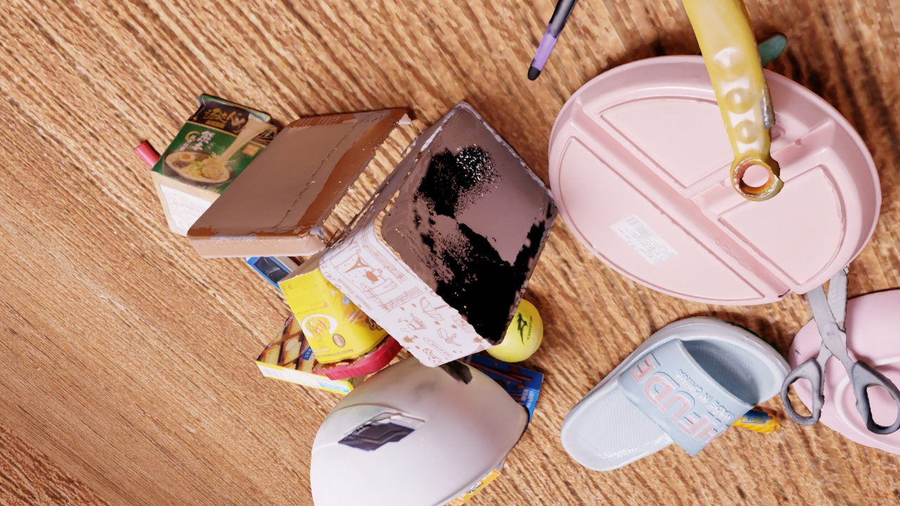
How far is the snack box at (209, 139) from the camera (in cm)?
63.6
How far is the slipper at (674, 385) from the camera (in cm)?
60.9
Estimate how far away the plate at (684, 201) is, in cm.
46.7
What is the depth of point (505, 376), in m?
0.742
